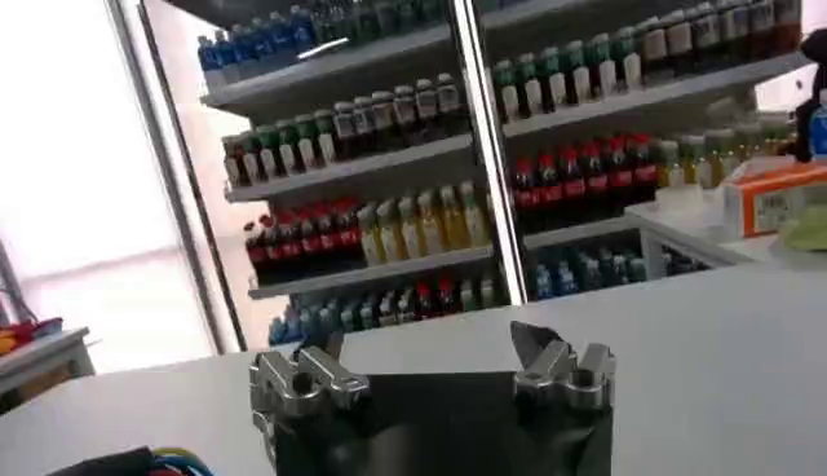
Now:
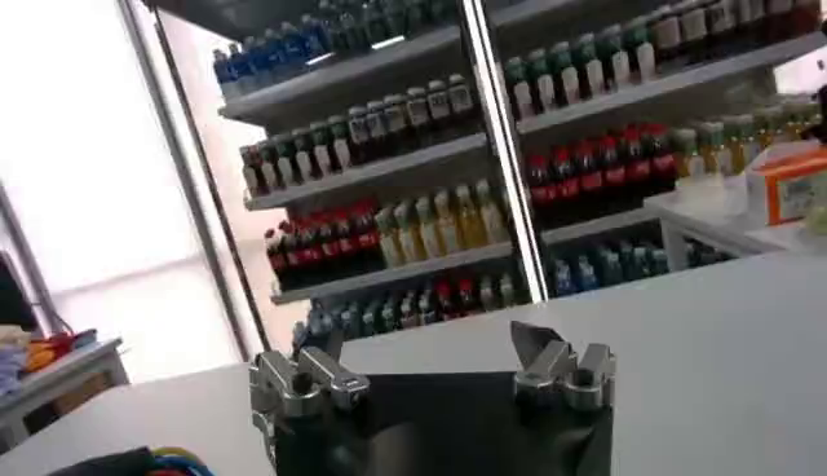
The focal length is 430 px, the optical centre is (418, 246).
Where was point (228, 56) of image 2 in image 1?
[213, 43]
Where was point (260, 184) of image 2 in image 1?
[242, 175]
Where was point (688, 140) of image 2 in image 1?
[669, 151]
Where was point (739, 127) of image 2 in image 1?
[720, 141]
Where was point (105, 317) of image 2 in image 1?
[72, 307]
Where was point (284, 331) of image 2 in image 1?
[260, 326]
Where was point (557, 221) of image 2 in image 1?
[539, 226]
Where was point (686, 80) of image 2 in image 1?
[671, 92]
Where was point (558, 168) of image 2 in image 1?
[543, 173]
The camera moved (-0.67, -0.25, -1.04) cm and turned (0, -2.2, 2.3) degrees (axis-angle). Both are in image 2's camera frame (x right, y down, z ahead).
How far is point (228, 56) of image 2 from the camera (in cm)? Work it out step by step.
In image 1: (213, 43)
Lens distortion: small
Corrected for the turn = (213, 43) rotated by (0, 2.2, -2.3) degrees = (225, 54)
Parallax in x = 225 − 228 = -3 px, too small to triangulate
Depth ≈ 151.1 cm
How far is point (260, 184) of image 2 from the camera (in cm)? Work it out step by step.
In image 1: (242, 175)
Lens distortion: small
Corrected for the turn = (242, 175) rotated by (0, 2.2, -2.3) degrees = (258, 183)
Parallax in x = 258 − 260 = -2 px, too small to triangulate
Depth ≈ 155.0 cm
